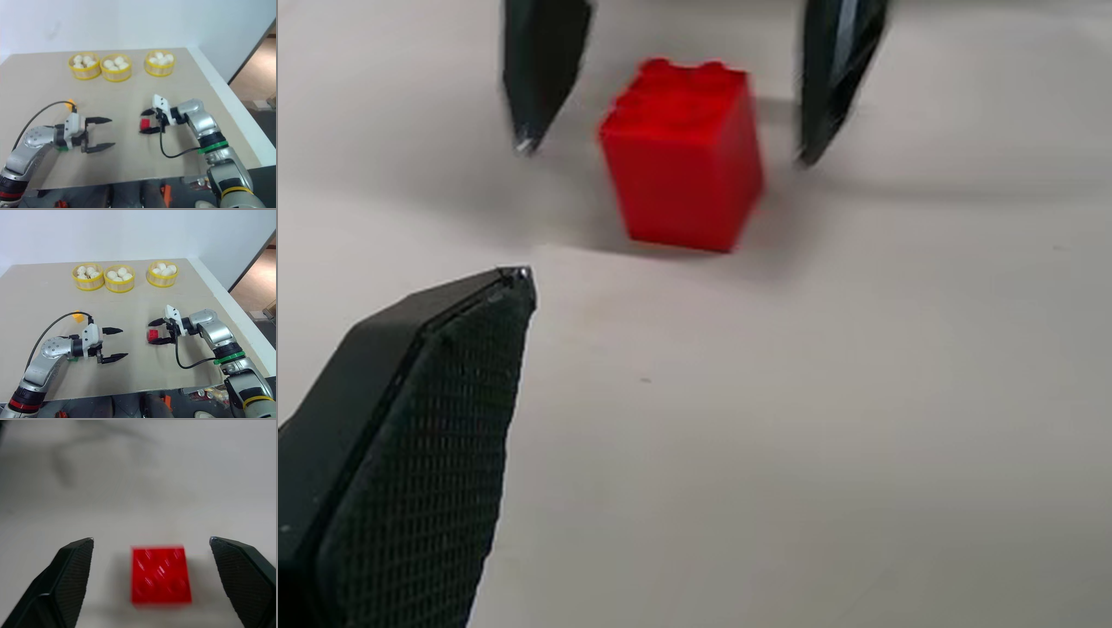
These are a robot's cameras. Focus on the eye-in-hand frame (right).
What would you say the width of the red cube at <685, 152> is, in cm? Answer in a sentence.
The red cube at <685, 152> is approximately 4.3 centimetres in width.
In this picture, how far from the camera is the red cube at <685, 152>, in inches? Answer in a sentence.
Measured from the camera, the red cube at <685, 152> is 8.2 inches away.
